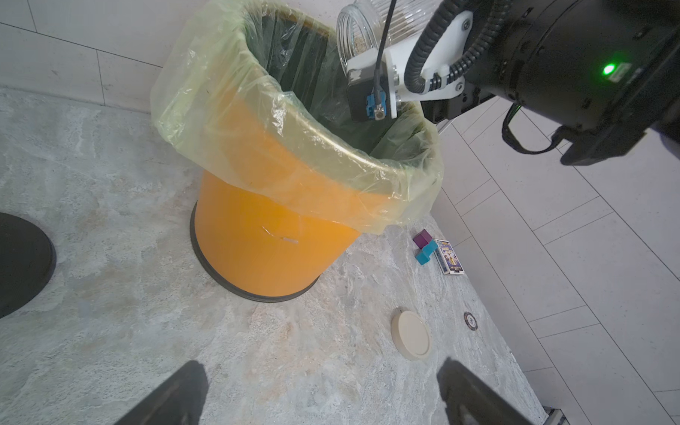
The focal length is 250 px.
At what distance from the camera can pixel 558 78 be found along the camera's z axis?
0.563ft

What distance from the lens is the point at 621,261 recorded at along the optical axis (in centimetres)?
53.0

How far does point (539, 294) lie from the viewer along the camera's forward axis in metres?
0.624

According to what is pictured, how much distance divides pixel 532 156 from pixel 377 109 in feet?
1.982

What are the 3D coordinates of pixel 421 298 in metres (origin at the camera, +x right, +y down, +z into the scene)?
(0.171, 0.174, 0.537)

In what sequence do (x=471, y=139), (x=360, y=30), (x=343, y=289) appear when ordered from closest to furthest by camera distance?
1. (x=360, y=30)
2. (x=343, y=289)
3. (x=471, y=139)

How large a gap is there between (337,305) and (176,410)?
1.194ft

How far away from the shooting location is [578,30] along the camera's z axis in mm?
163

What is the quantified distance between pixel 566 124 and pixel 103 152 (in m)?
0.523

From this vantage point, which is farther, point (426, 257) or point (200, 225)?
point (426, 257)

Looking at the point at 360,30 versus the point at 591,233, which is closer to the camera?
the point at 360,30

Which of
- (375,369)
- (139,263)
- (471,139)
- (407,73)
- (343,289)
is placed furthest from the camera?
(471,139)

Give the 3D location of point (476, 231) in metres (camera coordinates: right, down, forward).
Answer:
(0.379, 0.052, 0.728)

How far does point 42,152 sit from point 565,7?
1.788 ft

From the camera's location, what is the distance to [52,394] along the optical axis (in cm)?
20.3

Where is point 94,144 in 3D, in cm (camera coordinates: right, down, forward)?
(-35.5, -9.2, 34.7)

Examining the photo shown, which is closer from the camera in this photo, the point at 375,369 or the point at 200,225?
the point at 200,225

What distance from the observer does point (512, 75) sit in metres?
0.197

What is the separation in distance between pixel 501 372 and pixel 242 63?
0.703 metres

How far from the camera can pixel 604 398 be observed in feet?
1.771

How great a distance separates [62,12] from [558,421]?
1109mm

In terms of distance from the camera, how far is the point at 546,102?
184mm

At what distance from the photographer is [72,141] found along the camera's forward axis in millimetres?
333
